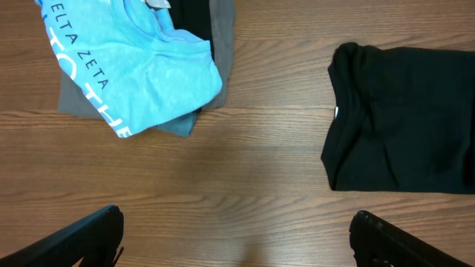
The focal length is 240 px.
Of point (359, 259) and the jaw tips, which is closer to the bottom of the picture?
Point (359, 259) is nearer the bottom of the picture than the jaw tips.

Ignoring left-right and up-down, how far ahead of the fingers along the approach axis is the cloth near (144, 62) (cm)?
Moving straight along its axis, the tool tip reaches the level of the cloth near (144, 62) after 26.3 centimeters.

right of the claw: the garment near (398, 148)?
yep

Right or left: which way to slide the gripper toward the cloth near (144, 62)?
Relative to the gripper, the cloth near (144, 62) is on the left.

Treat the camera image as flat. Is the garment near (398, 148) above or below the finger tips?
The garment near (398, 148) appears above the finger tips in the camera image.

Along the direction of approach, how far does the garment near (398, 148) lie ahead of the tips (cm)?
Looking down the gripper's axis, the fingertips are behind the garment near (398, 148) by 28.5 centimeters.

